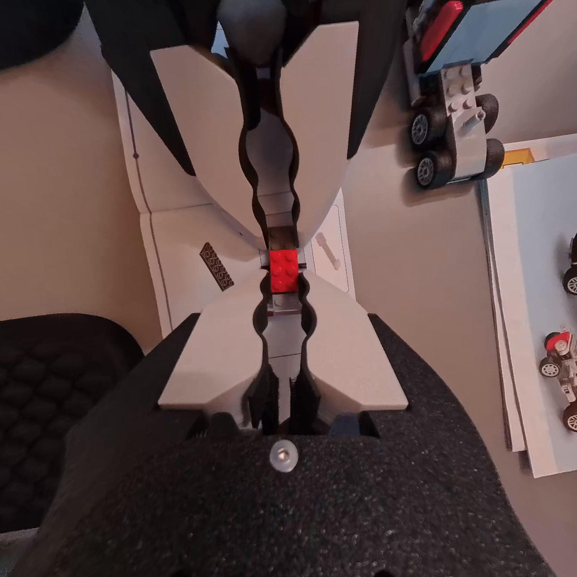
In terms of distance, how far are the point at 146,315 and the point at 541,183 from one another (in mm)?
257

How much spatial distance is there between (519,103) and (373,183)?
101 millimetres

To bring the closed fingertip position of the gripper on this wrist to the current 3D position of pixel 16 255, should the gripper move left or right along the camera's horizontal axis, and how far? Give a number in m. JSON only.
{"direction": "left", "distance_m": 0.169}

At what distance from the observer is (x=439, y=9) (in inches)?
4.29

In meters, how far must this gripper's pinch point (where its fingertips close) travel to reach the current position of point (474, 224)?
0.124

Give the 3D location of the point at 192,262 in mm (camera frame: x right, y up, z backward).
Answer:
(-60, 17, -153)

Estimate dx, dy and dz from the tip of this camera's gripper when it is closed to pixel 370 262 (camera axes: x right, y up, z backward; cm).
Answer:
(5.4, 0.8, -1.0)

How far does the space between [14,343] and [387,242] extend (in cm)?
22.5

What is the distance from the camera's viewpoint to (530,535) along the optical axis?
16.4 cm

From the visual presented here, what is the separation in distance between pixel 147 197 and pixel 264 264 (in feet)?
0.273

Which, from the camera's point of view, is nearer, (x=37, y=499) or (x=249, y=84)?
(x=249, y=84)

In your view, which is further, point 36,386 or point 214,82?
point 36,386

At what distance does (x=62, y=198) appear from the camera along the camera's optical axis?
0.494ft

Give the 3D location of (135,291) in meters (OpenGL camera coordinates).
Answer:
(-0.098, -0.002, -0.154)

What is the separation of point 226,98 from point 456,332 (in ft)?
0.582

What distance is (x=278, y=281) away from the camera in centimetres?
14.1

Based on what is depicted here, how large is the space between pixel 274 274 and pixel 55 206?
0.473 feet

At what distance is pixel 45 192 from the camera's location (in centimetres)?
15.0

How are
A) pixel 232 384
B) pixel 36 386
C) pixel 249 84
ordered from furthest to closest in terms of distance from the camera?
pixel 36 386, pixel 249 84, pixel 232 384

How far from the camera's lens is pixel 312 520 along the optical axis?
4.2cm

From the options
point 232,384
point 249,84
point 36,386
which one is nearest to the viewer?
point 232,384

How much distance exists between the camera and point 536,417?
6.19 inches

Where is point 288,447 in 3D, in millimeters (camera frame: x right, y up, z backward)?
(0, -34, -52)

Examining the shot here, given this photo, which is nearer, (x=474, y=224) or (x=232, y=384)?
(x=232, y=384)

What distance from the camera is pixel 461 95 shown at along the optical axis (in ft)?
0.427

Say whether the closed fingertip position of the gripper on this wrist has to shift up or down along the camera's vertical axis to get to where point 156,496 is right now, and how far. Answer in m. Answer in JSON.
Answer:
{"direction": "down", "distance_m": 0.046}

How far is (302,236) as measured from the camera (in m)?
0.133
